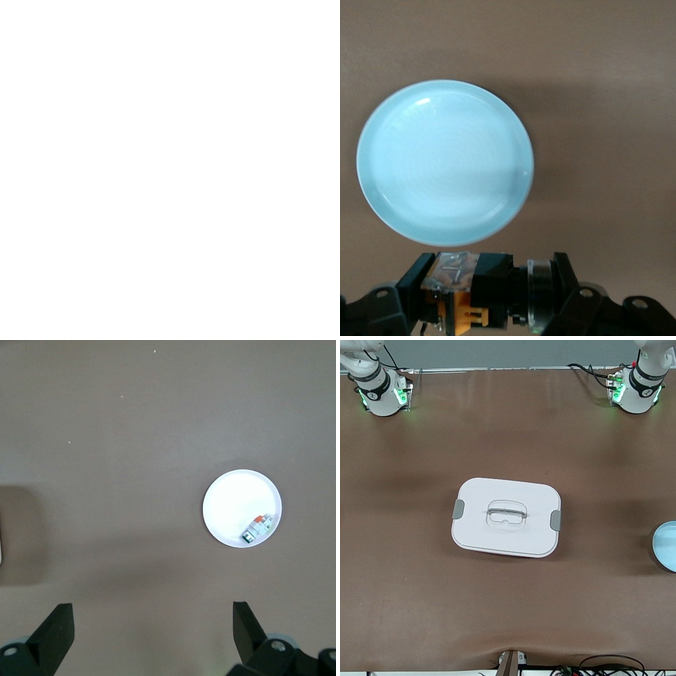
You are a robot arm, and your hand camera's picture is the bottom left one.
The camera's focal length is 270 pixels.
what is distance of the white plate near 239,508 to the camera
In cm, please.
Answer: About 64.6 cm
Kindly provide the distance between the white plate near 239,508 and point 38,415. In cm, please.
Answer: About 53.4 cm
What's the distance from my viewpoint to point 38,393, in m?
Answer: About 0.653 m
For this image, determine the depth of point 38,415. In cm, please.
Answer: About 65.7 cm
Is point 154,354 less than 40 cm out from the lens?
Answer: No
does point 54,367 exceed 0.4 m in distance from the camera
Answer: Yes
